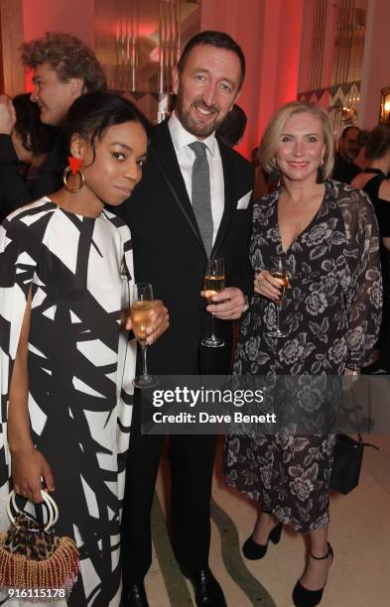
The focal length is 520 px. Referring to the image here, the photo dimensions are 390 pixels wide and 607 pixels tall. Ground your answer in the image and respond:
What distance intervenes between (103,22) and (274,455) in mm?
8248

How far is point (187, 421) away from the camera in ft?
6.51

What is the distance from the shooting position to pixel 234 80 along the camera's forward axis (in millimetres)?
1870

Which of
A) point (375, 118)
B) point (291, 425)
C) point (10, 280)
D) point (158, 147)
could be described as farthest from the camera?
point (375, 118)

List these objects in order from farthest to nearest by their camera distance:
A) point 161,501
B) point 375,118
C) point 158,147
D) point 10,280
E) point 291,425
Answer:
point 375,118
point 161,501
point 291,425
point 158,147
point 10,280

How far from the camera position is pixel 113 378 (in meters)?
1.59

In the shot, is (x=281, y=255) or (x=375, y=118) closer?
(x=281, y=255)

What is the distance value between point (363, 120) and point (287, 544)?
6382mm

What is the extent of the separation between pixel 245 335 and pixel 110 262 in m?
0.86

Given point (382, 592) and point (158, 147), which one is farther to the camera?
point (382, 592)

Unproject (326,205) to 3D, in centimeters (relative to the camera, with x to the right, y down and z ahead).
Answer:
(53, -39, 207)

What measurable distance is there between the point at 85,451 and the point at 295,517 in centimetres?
102

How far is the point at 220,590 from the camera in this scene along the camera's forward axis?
210cm

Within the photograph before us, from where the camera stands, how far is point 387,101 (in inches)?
266

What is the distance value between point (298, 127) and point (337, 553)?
75.8 inches

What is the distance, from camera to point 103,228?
1.53m

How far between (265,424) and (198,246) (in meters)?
0.86

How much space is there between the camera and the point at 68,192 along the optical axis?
1.46 m

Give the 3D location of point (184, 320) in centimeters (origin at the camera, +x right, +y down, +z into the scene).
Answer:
(-4, 6, 184)

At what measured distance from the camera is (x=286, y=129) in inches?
82.3

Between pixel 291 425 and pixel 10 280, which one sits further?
pixel 291 425

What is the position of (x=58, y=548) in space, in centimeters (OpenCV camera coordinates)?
(-37, 67, 140)

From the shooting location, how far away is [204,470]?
6.57 feet
